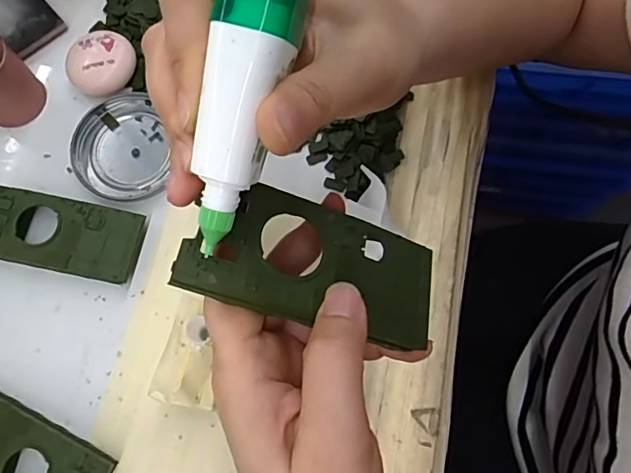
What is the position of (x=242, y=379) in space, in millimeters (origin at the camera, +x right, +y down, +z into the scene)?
(-26, 50, 179)

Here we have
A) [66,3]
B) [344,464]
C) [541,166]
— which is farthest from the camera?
[541,166]

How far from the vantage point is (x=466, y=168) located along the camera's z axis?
347mm

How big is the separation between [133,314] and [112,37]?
0.640 ft

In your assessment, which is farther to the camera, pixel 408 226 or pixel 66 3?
pixel 66 3

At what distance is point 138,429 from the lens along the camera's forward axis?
296 millimetres

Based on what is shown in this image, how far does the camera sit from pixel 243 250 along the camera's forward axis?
0.606 ft

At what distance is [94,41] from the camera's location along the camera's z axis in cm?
34.4

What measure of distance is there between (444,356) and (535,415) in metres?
0.19

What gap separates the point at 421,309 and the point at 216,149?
110mm

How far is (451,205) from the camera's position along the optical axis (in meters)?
0.34

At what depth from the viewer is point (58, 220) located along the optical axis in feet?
1.02

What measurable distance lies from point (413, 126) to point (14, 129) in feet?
0.93

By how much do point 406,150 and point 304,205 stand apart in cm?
15.9

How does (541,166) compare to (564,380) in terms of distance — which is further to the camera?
(541,166)

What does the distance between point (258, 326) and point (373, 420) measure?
14.1cm

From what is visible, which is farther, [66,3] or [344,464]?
[66,3]

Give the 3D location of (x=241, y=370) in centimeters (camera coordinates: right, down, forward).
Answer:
(-2.6, 4.7, 18.0)

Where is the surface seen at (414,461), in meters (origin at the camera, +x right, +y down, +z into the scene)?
(0.055, 0.126, 0.293)

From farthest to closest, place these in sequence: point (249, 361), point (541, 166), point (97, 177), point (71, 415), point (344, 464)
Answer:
point (541, 166)
point (97, 177)
point (71, 415)
point (249, 361)
point (344, 464)

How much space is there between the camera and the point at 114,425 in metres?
0.30

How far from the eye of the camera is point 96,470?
0.28 meters

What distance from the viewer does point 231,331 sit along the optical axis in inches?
7.36
